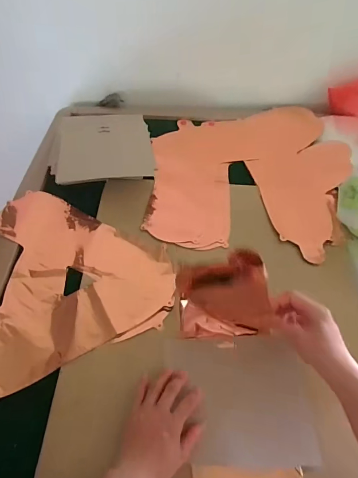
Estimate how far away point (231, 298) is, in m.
0.44
